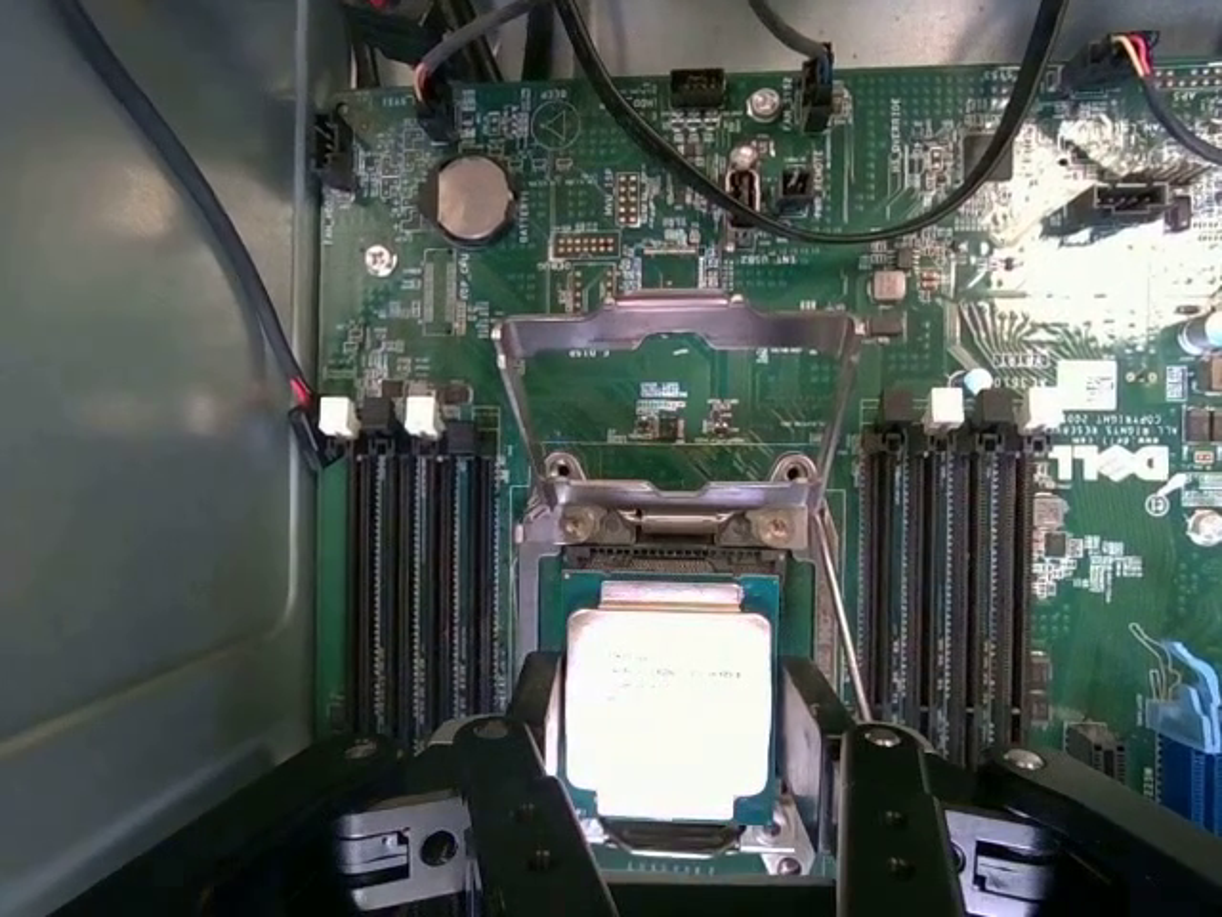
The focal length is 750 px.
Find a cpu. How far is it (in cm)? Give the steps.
Pixel: (671, 703)
Opposite edges: (667, 817), (670, 611)
Span in the image = sqrt((670 - 667)^2 + (817 - 611)^2) = 206 px
Real span ≈ 3.9 cm
Depth = focal length * real span / span in the image = 750 * 3.9 / 206 = 14.2 cm
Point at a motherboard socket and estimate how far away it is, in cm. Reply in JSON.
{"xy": [671, 537], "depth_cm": 17.7}
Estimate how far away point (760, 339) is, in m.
0.127
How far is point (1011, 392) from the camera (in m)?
0.157
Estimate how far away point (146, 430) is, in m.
0.134
